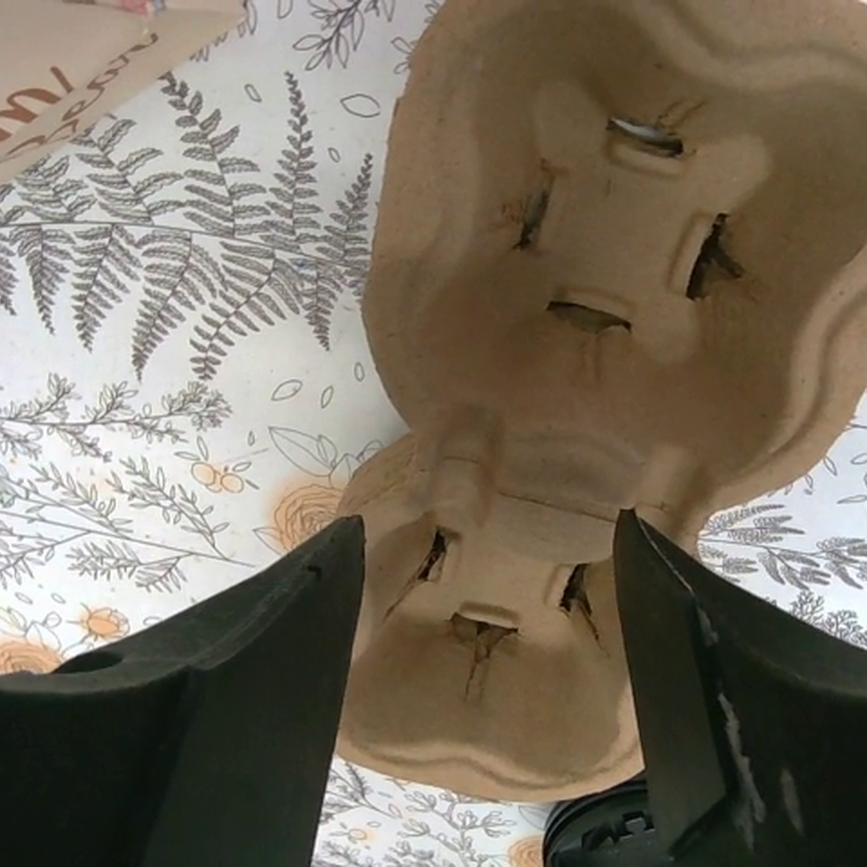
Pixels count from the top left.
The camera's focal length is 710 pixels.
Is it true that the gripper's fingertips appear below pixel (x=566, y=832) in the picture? No.
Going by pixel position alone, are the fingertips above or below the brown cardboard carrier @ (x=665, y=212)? In the image, the fingertips are below the brown cardboard carrier @ (x=665, y=212).
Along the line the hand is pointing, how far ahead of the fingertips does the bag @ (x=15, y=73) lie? I'd say 5.1 cm.
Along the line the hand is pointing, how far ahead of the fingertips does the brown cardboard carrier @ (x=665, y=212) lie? I'd say 7.1 cm.
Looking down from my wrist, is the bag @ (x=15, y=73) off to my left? Yes
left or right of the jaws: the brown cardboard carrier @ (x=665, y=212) I'd say right.
